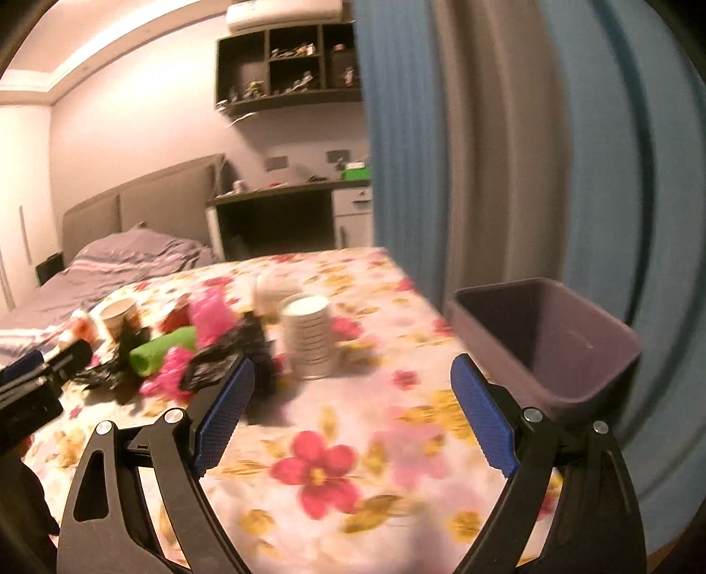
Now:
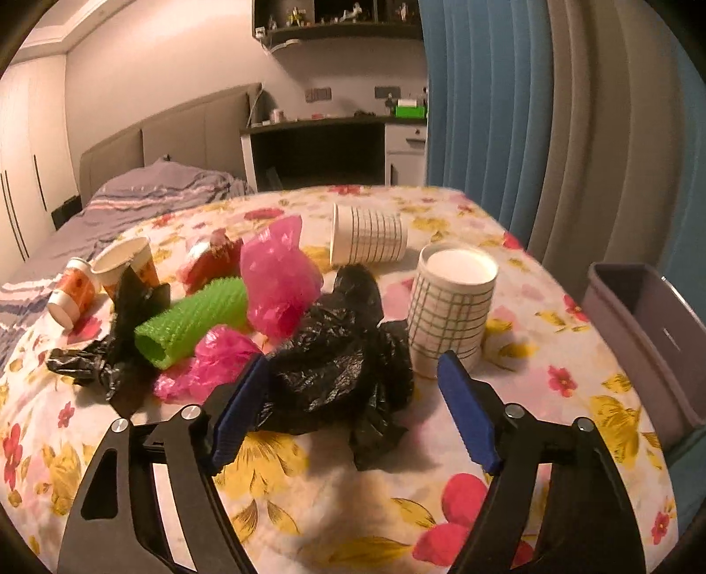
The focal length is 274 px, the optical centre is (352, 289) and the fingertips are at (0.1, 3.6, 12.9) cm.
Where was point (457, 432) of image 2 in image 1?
[310, 408]
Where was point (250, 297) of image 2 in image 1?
[198, 333]
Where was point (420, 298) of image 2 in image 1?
[282, 327]
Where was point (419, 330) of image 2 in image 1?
[286, 347]
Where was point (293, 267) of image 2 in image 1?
[218, 314]
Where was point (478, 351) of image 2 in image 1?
[335, 361]
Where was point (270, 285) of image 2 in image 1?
[209, 325]
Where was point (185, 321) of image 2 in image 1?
[161, 347]
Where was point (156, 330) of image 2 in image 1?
[143, 351]
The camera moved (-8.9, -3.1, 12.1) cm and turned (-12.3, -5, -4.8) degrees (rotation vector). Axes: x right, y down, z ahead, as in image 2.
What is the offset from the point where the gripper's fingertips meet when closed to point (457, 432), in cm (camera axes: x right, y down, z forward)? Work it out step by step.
Same point in image 1: (310, 408)
Lens distortion: too large to triangulate
Depth by eye ≈ 14.1 cm
Right of the camera ≈ 6.4 cm
Down from the camera ≈ 8.7 cm
Offset = (right, down, depth) − fingertips = (6.4, 8.7, 14.1) − (0.1, 3.6, 12.9) = (6.3, 5.1, 1.2) cm
Between the fingers? no
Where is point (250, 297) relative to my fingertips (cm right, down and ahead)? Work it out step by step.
Same point in image 1: (198, 333)
Lens distortion: too large to triangulate
Depth by eye ≈ 19.6 cm
Right of the camera ≈ -7.7 cm
Down from the camera ≈ 0.6 cm
Offset = (right, down, depth) − fingertips = (-7.7, 0.6, 19.6) − (0.1, 3.6, 12.9) = (-7.8, -3.0, 6.7) cm
Between the fingers? no
